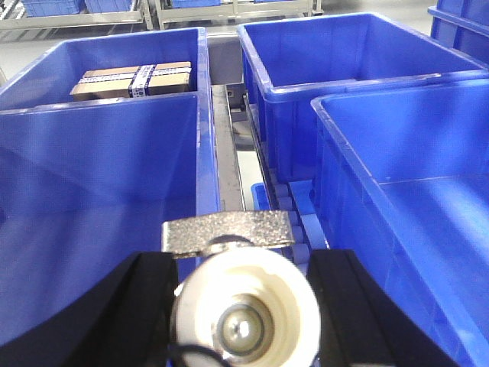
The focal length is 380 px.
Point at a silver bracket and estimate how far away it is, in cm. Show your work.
Pixel: (208, 235)
Edges: (162, 240), (289, 224)
Size in the image = sqrt((289 - 162)^2 + (240 - 224)^2) = 128 px
Physical size ≈ 4.1 cm
Depth = focal length * physical size / size in the image = 380 * 4.1 / 128 = 12.2 cm
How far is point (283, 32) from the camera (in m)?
0.968
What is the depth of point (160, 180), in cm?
56.9
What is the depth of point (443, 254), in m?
0.482
